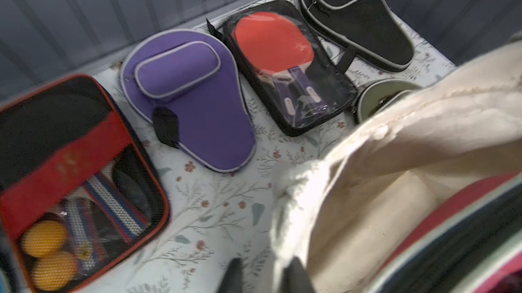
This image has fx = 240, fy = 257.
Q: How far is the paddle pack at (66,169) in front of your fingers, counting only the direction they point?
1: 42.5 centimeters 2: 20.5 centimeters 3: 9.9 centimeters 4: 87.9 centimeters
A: 2
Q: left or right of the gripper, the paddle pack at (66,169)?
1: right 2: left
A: 2
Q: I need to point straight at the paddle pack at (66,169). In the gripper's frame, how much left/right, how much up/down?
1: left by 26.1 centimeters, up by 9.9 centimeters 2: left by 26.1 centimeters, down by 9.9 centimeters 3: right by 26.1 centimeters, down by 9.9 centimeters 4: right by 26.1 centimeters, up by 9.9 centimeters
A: 2
